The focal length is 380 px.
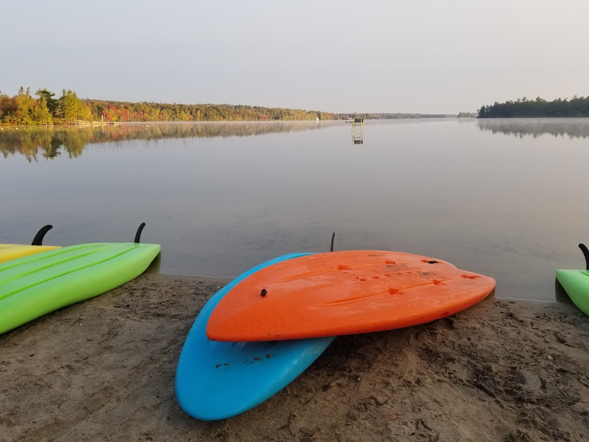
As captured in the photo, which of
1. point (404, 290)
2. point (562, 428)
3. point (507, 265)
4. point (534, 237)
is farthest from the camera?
point (534, 237)

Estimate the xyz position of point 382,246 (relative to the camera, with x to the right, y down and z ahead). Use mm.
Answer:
(993, 281, 4285)

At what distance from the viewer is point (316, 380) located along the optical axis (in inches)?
80.2

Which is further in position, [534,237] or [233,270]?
[534,237]

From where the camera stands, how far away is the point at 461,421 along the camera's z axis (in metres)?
1.73

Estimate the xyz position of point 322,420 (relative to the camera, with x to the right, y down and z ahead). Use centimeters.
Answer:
(13, 92, 175)

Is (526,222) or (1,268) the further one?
(526,222)

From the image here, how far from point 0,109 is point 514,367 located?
4682 centimetres

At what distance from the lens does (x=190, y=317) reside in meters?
2.79

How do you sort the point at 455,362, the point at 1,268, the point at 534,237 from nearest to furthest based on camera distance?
the point at 455,362 → the point at 1,268 → the point at 534,237

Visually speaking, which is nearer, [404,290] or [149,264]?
[404,290]

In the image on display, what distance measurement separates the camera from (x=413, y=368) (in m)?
2.15

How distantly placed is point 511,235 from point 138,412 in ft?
14.6

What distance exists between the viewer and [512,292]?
3275 millimetres

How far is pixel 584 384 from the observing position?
1990 mm

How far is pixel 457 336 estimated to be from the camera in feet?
8.18

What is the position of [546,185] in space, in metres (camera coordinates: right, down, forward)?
(5.01, -0.71, 7.57)

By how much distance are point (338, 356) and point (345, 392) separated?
0.31 metres

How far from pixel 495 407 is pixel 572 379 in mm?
563

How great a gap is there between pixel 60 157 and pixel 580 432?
1438 centimetres

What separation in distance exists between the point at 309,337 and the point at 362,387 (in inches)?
14.6

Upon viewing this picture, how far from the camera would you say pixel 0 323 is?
241cm

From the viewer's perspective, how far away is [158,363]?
220 cm
